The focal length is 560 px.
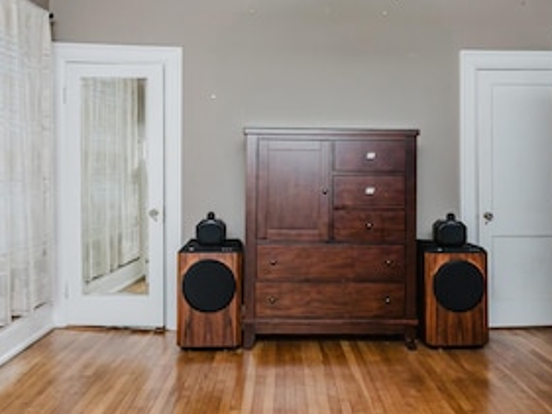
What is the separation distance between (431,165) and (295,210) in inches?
46.8

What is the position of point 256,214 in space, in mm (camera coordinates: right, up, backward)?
(-124, -48, -3673)

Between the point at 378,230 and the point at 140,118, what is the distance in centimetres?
193

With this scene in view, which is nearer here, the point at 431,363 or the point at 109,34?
the point at 431,363

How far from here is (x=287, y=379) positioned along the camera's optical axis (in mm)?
3207

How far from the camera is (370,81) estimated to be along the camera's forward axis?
4117 mm

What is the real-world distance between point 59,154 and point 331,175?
79.2 inches

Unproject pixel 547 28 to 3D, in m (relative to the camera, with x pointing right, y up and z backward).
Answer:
(2.06, 1.36, -4.11)

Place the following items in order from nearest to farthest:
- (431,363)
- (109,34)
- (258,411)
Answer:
(258,411) < (431,363) < (109,34)

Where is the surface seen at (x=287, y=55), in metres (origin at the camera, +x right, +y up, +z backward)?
(0.09, 1.13, -4.11)

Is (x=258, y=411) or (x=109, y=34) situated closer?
(x=258, y=411)

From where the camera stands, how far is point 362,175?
367 centimetres

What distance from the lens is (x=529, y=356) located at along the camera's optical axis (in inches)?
141

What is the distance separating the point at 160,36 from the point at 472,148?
8.10 feet

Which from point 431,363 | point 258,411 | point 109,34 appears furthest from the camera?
point 109,34

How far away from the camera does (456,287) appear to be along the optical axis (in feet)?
12.1

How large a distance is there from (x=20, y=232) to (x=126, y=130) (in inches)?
42.9

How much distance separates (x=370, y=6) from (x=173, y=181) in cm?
196

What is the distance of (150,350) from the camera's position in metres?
3.74

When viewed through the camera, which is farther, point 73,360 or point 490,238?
point 490,238

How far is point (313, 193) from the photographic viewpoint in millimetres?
3678

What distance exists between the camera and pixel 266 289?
3714mm

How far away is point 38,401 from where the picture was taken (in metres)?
2.93
